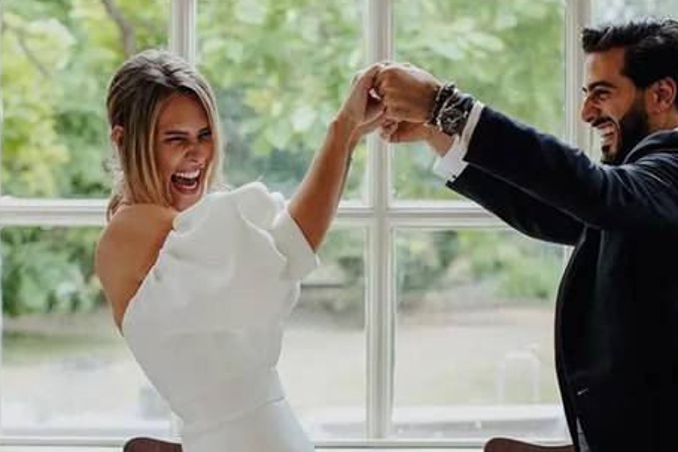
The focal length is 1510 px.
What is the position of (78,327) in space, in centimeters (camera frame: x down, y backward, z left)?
(24, -350, 61)

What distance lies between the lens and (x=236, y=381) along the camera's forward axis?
7.85 feet

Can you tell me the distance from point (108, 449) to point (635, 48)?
5.09 ft

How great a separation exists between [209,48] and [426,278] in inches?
28.6

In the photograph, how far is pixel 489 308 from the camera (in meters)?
3.47

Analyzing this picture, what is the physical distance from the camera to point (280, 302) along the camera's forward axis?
2.39 meters

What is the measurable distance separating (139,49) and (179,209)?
95 centimetres

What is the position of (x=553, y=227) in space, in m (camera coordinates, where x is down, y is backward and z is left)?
(0.00, -2.82, -0.40)

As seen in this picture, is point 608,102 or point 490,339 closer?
point 608,102

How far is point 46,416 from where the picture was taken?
3.51 metres

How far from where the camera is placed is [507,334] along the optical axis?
11.4ft

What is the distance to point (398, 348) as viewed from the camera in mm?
3475

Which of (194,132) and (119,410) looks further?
(119,410)

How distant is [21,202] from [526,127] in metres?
1.48

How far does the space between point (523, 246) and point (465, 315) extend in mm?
206

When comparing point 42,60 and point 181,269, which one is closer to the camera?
point 181,269

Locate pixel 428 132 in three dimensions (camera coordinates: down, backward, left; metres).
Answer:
(-0.16, -2.65, -0.16)

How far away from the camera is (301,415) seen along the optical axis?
3501 millimetres

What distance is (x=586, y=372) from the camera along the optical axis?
251cm

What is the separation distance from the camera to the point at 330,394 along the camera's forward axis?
138 inches

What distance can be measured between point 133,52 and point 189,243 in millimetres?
1178
